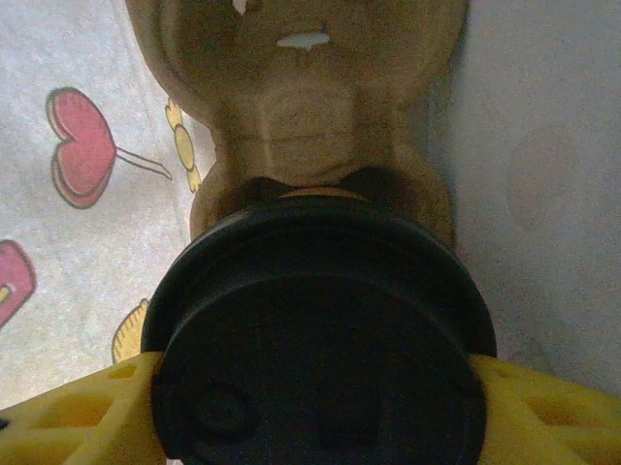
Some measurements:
camera range to the black lid located at (321, 329): 72 mm.
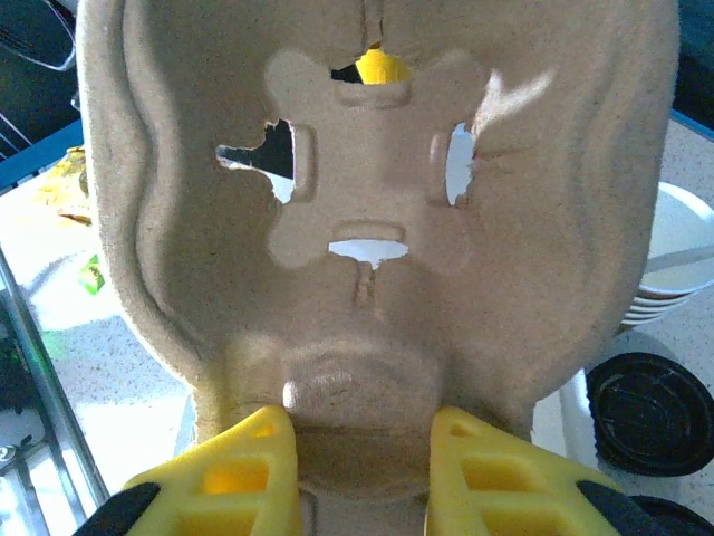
camera range to the cups located at (678, 246): 310 mm.
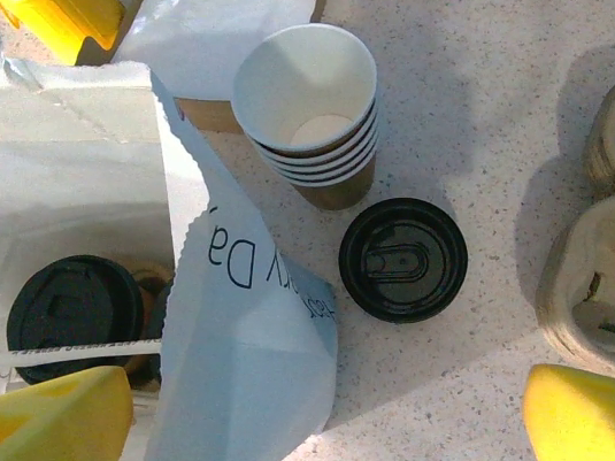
camera range to the loose lid located at (401, 260): 333 mm.
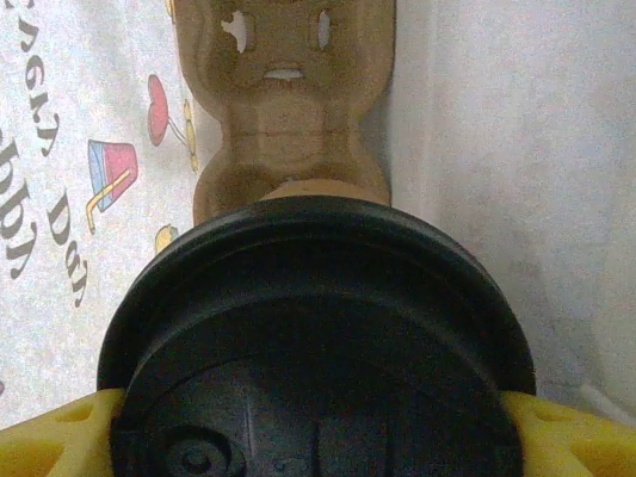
camera range to pixel (202, 336): 73 mm.
